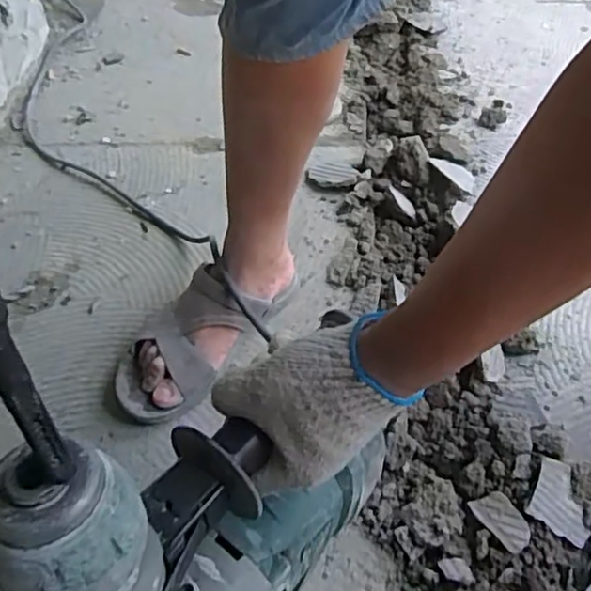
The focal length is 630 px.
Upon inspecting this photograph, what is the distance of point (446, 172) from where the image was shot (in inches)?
36.73

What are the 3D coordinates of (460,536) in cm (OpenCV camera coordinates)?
(15.7, 21.8, 60.6)

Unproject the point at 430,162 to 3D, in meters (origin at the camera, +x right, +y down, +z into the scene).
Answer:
(0.212, -0.211, 0.947)

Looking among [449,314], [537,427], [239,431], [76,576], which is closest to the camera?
[76,576]

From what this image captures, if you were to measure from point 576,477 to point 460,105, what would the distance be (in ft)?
2.347

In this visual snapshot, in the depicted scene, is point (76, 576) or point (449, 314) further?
point (449, 314)

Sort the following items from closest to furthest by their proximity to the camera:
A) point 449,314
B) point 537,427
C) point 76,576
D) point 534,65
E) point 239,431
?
point 76,576
point 449,314
point 239,431
point 537,427
point 534,65

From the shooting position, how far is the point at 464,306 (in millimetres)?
309

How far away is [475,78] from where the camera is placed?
3.870 feet

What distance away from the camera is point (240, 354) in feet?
2.495

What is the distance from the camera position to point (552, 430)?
0.669 m

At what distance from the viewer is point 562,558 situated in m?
0.581

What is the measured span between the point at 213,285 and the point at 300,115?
0.743 ft

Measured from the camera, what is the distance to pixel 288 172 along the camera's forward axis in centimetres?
64.0

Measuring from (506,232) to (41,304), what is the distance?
0.668 metres

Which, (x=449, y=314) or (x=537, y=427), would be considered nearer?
(x=449, y=314)

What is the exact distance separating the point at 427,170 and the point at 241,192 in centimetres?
38.4

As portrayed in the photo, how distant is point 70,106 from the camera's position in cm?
111.2

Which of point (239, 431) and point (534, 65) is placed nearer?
point (239, 431)

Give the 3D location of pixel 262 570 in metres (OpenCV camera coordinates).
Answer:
(-0.016, 0.163, 0.412)

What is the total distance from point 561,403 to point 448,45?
867 millimetres

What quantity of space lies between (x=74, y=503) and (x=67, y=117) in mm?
967

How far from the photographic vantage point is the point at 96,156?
1.024 meters
